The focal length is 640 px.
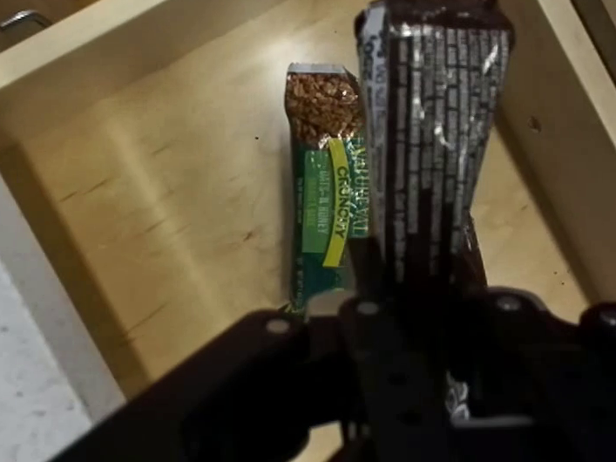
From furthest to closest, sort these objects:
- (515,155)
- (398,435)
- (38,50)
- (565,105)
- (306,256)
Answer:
1. (515,155)
2. (306,256)
3. (565,105)
4. (38,50)
5. (398,435)

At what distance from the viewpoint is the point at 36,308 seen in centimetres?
19.8

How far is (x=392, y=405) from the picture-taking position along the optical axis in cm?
9.0

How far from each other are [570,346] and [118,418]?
7.4 cm

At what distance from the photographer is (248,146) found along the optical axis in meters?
0.345

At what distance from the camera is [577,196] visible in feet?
1.051

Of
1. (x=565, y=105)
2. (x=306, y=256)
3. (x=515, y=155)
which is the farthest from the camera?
(x=515, y=155)

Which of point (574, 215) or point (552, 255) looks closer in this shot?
point (574, 215)

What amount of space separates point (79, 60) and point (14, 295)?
4.68 inches

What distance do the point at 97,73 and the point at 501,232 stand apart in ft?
0.746

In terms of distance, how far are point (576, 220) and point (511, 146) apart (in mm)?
52

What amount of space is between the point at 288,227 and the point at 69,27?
0.153 m

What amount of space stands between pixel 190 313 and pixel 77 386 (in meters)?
0.150

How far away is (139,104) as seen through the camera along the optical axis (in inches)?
13.42

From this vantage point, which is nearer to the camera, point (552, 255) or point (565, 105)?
point (565, 105)

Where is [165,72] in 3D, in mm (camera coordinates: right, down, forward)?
(-77, -86, 341)

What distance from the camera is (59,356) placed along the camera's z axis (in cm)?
19.6

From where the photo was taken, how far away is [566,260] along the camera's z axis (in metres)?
0.359

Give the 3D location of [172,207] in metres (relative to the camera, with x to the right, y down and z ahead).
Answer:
(-0.074, -0.013, 0.344)

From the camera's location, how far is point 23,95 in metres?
0.269

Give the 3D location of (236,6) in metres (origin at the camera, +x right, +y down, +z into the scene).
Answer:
(-0.035, -0.110, 0.307)

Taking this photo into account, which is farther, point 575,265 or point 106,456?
point 575,265

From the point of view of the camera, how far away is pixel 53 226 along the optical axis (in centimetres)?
34.0
